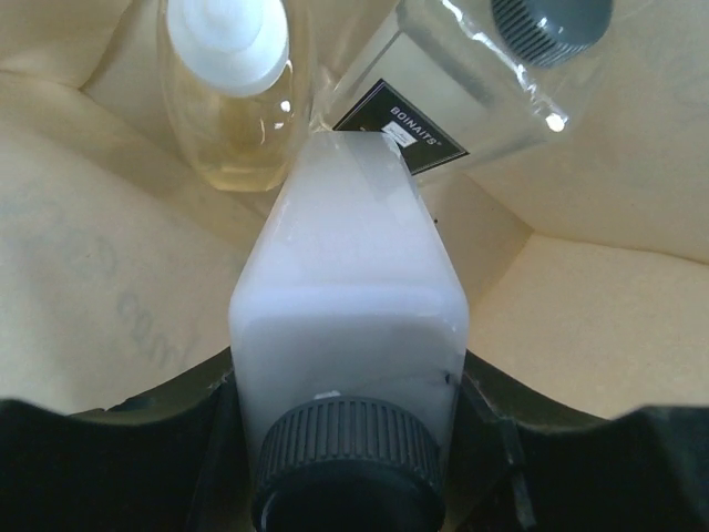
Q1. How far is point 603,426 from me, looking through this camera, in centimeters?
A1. 3.8

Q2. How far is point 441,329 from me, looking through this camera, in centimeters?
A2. 7.8

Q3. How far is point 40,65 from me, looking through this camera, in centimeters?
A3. 18.8

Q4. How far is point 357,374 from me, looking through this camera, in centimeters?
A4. 8.0

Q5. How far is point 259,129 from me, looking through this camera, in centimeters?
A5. 14.1

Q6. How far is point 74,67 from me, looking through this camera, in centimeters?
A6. 21.1

